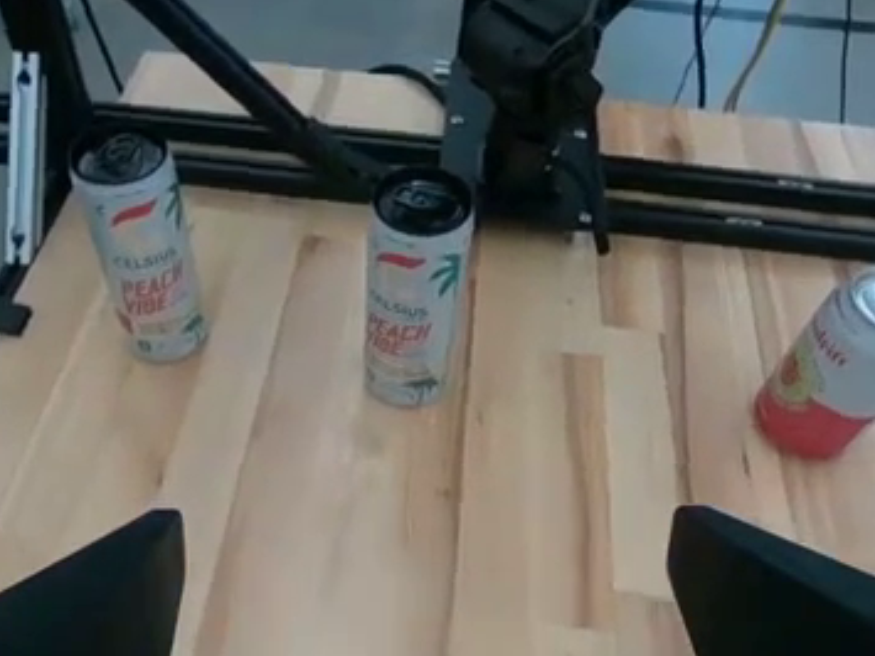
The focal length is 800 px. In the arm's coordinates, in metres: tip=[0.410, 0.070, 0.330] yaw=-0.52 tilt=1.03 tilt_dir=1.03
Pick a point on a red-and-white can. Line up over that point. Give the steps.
Red-and-white can: at (873, 336)
Where the gripper would land: below the picture
Gap right in the picture ~ 0.275 m
Gap up in the picture ~ 0.242 m
Picture right, in the arm's axes = (cos(yaw), sin(yaw)) = (cos(-0.52), sin(-0.52)) = (0.868, -0.497)
Picture up, in the arm's axes = (-sin(yaw), cos(yaw)) = (0.497, 0.868)
Move = gap right * picture right + gap up * picture up = 0.275 * (0.868, -0.497) + 0.242 * (0.497, 0.868) = (0.359, 0.073) m
Goal = tip + move = (0.410, 0.070) + (0.359, 0.073) = (0.769, 0.143) m
Distance to move = sqrt(0.359**2 + 0.073**2) = 0.366 m
Lined up before moving (within 0.02 m)? 0.366 >= 0.02, so no
